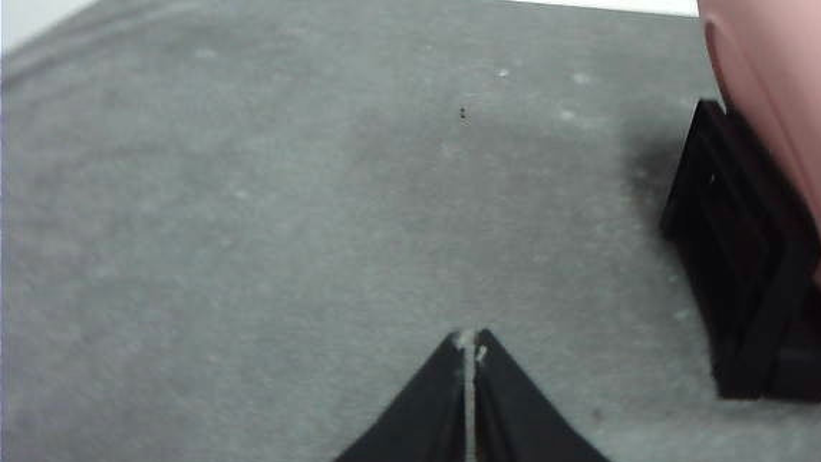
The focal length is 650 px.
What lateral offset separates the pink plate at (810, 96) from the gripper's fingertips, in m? right by 0.100 metres
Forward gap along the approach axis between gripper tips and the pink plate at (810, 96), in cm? ~8.7 centimetres
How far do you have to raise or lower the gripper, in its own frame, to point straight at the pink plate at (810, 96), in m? up by 0.030 metres
